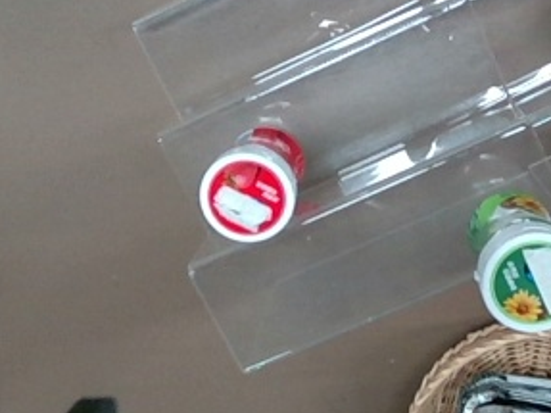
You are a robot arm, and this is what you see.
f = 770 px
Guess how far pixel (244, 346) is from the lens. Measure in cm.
52.4 cm.
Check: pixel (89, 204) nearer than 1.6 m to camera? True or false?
True.
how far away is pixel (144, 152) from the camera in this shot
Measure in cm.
60.9 cm.
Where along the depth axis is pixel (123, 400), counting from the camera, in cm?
67.6 cm.
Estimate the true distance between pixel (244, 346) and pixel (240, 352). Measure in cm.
0.4 cm.
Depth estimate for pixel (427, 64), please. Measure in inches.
21.7 in.
